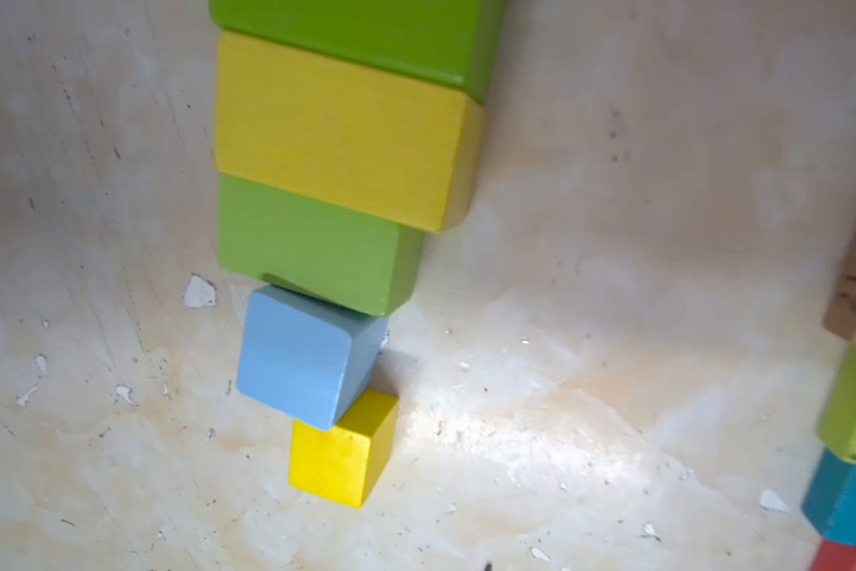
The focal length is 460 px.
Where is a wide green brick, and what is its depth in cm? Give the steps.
Pixel: (335, 253)
Edges: (298, 291), (324, 202)
Size in pixels = sqrt((324 - 298)^2 + (291 - 202)^2) = 93 px
Physical size ≈ 2.4 cm
Distance from the camera = focal length * physical size / size in pixels = 460 * 2.4 / 93 = 11.9 cm
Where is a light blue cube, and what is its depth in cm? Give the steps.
Pixel: (311, 346)
Edges: (288, 415), (322, 301)
Size in pixels = sqrt((322 - 288)^2 + (415 - 301)^2) = 119 px
Physical size ≈ 3.3 cm
Distance from the camera = focal length * physical size / size in pixels = 460 * 3.3 / 119 = 12.8 cm
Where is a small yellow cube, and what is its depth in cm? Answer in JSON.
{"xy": [339, 458], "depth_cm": 14.1}
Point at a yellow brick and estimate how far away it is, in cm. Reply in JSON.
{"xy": [353, 136], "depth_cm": 11.0}
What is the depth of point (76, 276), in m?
0.167
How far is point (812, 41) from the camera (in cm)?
11.4
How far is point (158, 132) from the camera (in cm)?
14.7
